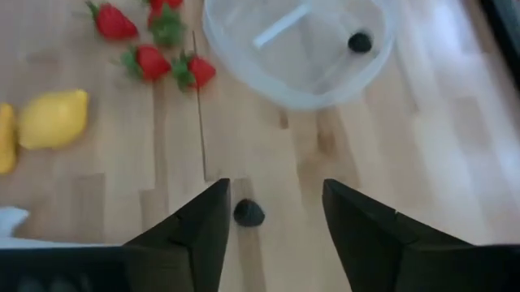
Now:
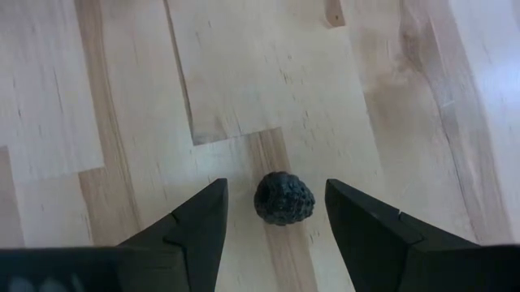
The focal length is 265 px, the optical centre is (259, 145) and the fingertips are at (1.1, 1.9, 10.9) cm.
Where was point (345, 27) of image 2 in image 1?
[289, 129]
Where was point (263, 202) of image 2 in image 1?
[238, 212]
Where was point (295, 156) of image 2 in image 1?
[258, 192]
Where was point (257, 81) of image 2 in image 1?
[242, 152]
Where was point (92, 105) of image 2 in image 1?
[153, 155]
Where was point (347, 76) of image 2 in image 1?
[288, 154]
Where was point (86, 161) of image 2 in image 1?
[145, 184]
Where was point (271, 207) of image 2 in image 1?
[242, 214]
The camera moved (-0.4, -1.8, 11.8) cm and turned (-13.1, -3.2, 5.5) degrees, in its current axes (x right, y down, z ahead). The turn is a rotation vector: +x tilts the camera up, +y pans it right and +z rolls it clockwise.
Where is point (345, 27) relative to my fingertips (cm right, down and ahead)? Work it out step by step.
Same point in image 1: (289, 129)
Lens distortion: small
Corrected for the turn = (289, 129) rotated by (13.1, 3.2, -5.5) degrees = (301, 62)
Shift in x = 301 − 345 = -44 px
Pixels from centre = 301 − 259 = 42 px
Depth = (focal length × move right − pixels from centre × move ahead) / shift = (265 × (-0.4) − 42 × 11.8) / (-44) = (-106 − 495.6) / (-44) = -601.6 / (-44) = 13.7 cm
Right of the camera = (x − centre x) × depth / focal length = (345 − 259) × 13.7 / 265 = 4.4 cm
Down from the camera = (y − centre y) × depth / focal length = (27 − 145) × 13.7 / 265 = -6.1 cm
From the fingertips = (right, down, depth) − fingertips = (4.4, -6.1, 13.7) − (1.1, 1.9, 10.9) = (3.3, -8.0, 2.8) cm
Between the fingers? no
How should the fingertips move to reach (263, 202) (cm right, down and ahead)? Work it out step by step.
Same point in image 1: (238, 212)
Lens distortion: small
Corrected for the turn = (238, 212) rotated by (13.1, 3.2, -5.5) degrees = (257, 151)
Shift in y = 151 − 202 = -51 px
Pixels from centre = 151 − 145 = 6 px
Depth = (focal length × move down − pixels from centre × move ahead) / shift = (265 × (-1.8) − 6 × 11.8) / (-51) = (-477 − 70.8) / (-51) = -547.8 / (-51) = 10.7 cm
Right of the camera = (x − centre x) × depth / focal length = (263 − 259) × 10.7 / 265 = 0.2 cm
Down from the camera = (y − centre y) × depth / focal length = (202 − 145) × 10.7 / 265 = 2.3 cm
From the fingertips = (right, down, depth) − fingertips = (0.2, 2.3, 10.7) − (1.1, 1.9, 10.9) = (-0.9, 0.4, -0.2) cm
Between the fingers? yes
